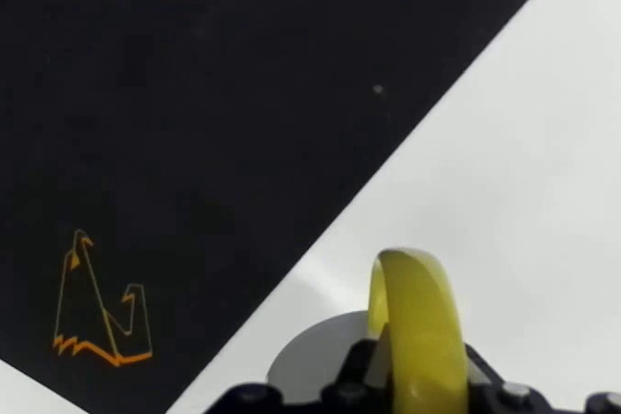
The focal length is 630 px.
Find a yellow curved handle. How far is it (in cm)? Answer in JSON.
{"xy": [410, 301], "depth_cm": 14.9}
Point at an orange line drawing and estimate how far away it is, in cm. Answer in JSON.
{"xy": [131, 334], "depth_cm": 28.3}
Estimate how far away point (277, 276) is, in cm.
26.5
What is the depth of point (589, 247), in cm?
25.0
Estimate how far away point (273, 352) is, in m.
0.283
